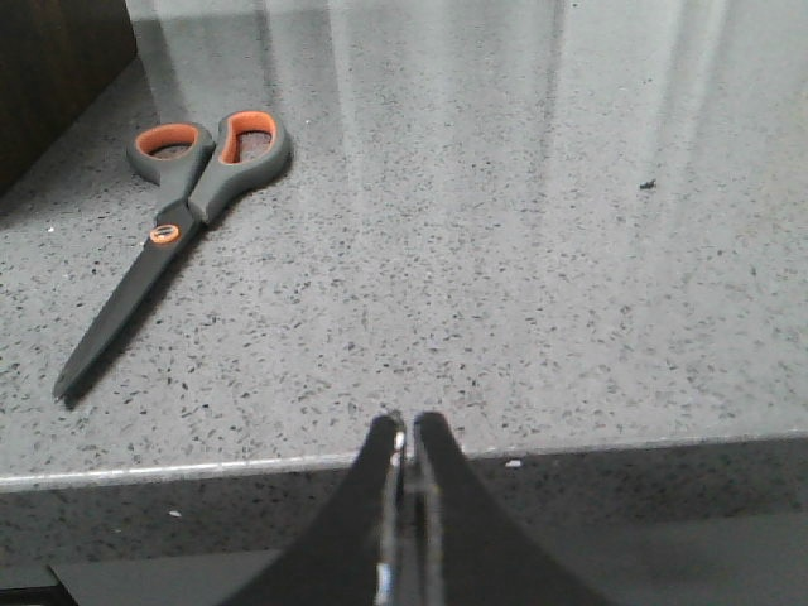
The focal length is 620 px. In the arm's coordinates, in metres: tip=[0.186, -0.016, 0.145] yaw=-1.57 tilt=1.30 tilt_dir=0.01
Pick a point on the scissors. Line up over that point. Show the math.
Scissors: pixel (178, 215)
Spot straight below the gripper: (423, 567)
Error right in the picture ≈ -0.093 m
Error up in the picture ≈ 0.148 m
Picture right, in the arm's axes = (cos(yaw), sin(yaw)) = (cos(-1.57), sin(-1.57)) = (0.001, -1.000)
Picture up, in the arm's axes = (-sin(yaw), cos(yaw)) = (1.000, 0.001)
Move = error right × picture right + error up × picture up = -0.093 × (0.001, -1.000) + 0.148 × (1.000, 0.001) = (0.148, 0.093) m
New position = tip + move = (0.186, -0.016) + (0.148, 0.093) = (0.334, 0.077) m
Distance to move = √(0.148² + 0.093²) = 0.175 m
Lined up to begin with (within 0.02 m)? 0.175 ≥ 0.02, so no
